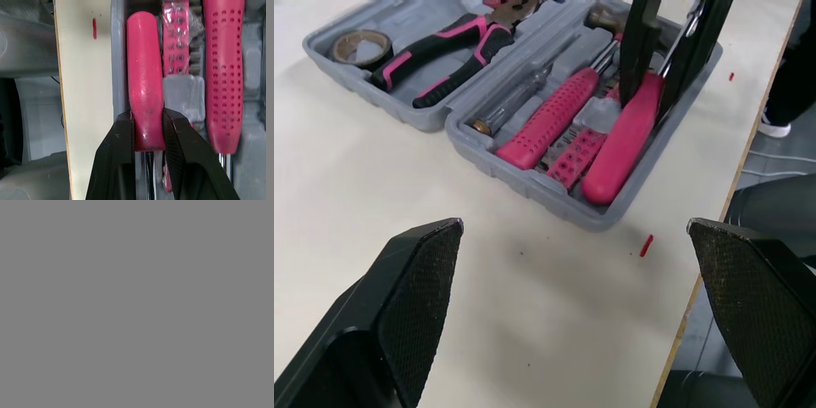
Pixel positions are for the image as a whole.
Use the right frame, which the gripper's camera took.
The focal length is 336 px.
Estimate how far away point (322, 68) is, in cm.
22.9
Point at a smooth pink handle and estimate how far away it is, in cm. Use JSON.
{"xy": [625, 137], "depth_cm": 19.7}
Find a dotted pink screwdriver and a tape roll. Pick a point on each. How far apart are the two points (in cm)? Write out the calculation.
Dotted pink screwdriver: at (549, 119), depth ~ 21.0 cm
Tape roll: at (362, 44), depth ~ 24.5 cm
Gap across the image ~ 15.2 cm
Depth gap = 24.5 - 21.0 = 3.5 cm
Straight-line distance = sqrt(gap across the image**2 + depth gap**2) = sqrt(15.2**2 + 3.5**2) = 15.6 cm
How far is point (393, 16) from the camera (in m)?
0.266
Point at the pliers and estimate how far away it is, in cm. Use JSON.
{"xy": [428, 48], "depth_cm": 24.0}
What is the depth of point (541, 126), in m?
0.207
